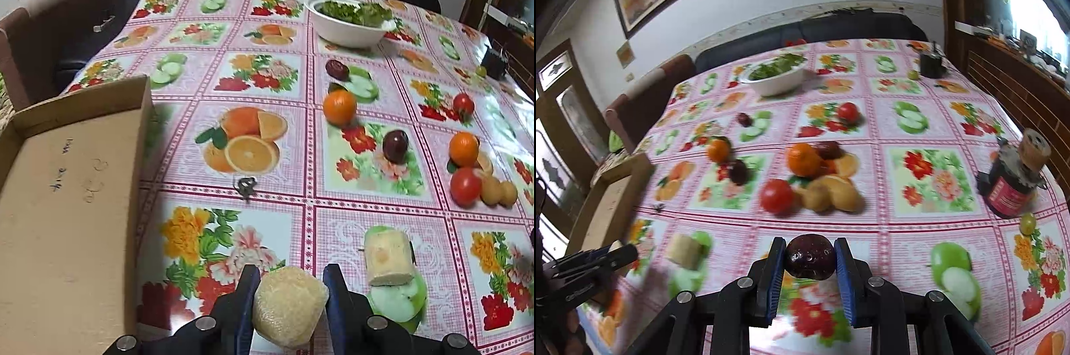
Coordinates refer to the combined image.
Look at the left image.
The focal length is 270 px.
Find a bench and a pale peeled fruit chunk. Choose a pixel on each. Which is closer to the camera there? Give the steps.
Bench: at (391, 196), depth ≈ 21.2 cm
Pale peeled fruit chunk: at (289, 312), depth ≈ 9.7 cm
Depths: 9.7 < 21.2
Closer: pale peeled fruit chunk
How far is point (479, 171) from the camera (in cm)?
24.2
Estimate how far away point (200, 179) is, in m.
0.204
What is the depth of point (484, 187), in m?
0.213
